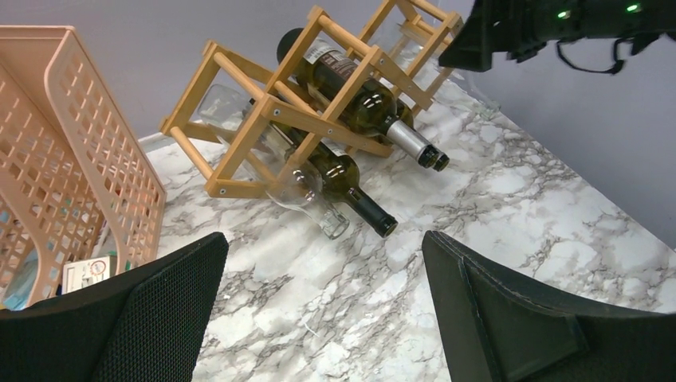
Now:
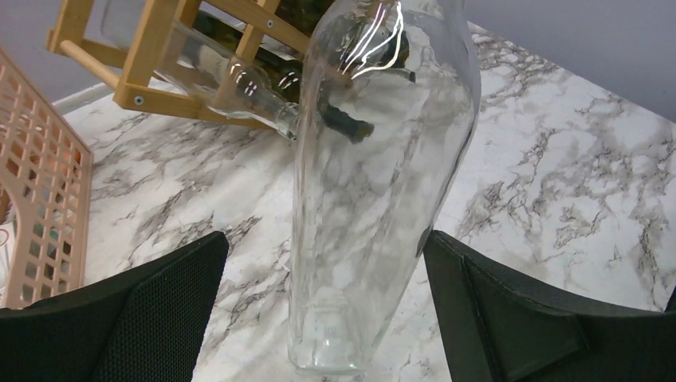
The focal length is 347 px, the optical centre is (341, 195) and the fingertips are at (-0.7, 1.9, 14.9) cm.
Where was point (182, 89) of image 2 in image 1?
[252, 177]
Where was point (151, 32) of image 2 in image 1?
[244, 143]
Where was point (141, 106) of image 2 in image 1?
[223, 194]
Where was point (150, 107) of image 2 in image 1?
[228, 194]
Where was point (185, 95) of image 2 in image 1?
[253, 181]
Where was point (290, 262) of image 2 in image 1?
[311, 322]
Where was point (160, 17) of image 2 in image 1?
[252, 136]
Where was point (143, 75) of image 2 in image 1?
[229, 171]
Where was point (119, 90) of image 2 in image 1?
[210, 182]
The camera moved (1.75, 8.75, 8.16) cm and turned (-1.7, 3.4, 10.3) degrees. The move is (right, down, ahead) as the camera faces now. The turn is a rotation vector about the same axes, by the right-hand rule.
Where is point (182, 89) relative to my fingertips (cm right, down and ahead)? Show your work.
Same point in image 1: (252, 177)
Lens distortion: small
Without the rotation = (252, 177) rotated by (1.7, -3.4, -10.3) degrees = (227, 185)
Shift in y = 185 − 89 = 96 px
Pixels from centre = 185 − 195 = -10 px
Depth = (focal length × move down − pixels from centre × move ahead) ÷ shift = (347 × 8.75 − (-10) × 8.16) ÷ 96 = (3036.25 − (-81.6)) ÷ 96 = 3117.85 ÷ 96 = 32.5 cm
Right of the camera ≈ -15.1 cm
Down from the camera ≈ -10.0 cm
From the fingertips = (right, down, depth) − fingertips = (-15.1, -10.0, 32.5) − (-0.7, 1.9, 14.9) = (-14.4, -11.9, 17.6) cm
Would closing now pinch that exact spot? no
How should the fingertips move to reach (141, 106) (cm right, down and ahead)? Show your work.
Same point in image 1: (223, 194)
Lens distortion: small
Without the rotation = (223, 194) rotated by (1.7, -3.4, -10.3) degrees = (201, 207)
Shift in y = 207 − 106 = 101 px
Pixels from centre = 207 − 195 = 12 px
Depth = (focal length × move down − pixels from centre × move ahead) ÷ shift = (347 × 8.75 − 12 × 8.16) ÷ 101 = (3036.25 − 97.92) ÷ 101 = 2938.33 ÷ 101 = 29.1 cm
Right of the camera ≈ -17.0 cm
Down from the camera ≈ -7.6 cm
From the fingertips = (right, down, depth) − fingertips = (-17.0, -7.6, 29.1) − (-0.7, 1.9, 14.9) = (-16.3, -9.5, 14.2) cm
Would closing now pinch that exact spot? no
